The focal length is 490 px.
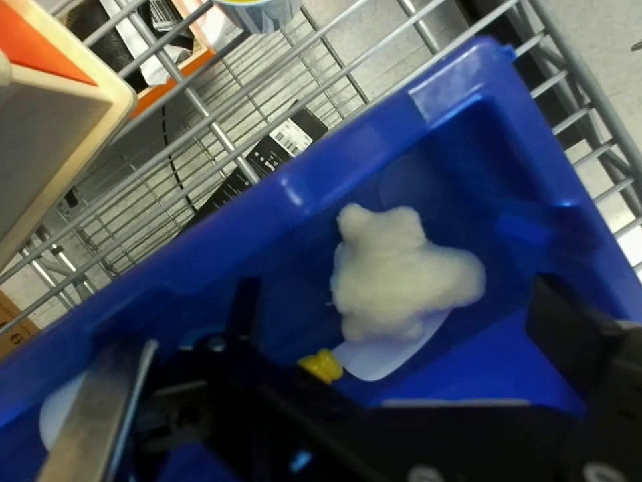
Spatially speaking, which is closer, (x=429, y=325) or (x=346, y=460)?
(x=346, y=460)

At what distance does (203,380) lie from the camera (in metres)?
0.109

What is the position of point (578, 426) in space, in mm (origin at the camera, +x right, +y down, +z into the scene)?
(41, 30, 80)

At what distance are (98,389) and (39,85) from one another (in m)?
0.111

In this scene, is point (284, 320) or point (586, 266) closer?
point (586, 266)

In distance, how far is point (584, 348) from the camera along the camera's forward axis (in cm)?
13.2

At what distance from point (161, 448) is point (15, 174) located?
138 mm

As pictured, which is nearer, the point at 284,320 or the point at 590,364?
the point at 590,364

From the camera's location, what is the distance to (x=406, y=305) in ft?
0.626

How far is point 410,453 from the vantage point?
0.074 meters

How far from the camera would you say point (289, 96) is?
35.25 inches

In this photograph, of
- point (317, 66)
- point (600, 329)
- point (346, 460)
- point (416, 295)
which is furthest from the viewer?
point (317, 66)

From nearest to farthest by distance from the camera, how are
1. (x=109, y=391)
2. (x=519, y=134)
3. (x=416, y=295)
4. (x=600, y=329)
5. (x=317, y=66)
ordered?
(x=109, y=391), (x=600, y=329), (x=519, y=134), (x=416, y=295), (x=317, y=66)

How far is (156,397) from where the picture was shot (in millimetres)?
107

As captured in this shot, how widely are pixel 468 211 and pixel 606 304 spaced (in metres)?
0.060

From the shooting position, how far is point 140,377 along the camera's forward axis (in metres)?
0.099

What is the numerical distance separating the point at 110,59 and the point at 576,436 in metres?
0.603

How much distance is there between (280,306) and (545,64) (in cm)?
17.6

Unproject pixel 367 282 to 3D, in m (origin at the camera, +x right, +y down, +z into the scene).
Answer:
(0.018, 0.016, 0.192)

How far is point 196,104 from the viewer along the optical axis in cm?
23.6

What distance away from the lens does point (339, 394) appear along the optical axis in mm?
89

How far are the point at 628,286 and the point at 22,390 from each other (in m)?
0.185

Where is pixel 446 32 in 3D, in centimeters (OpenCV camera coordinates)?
(23.2, -38.8, 91.8)
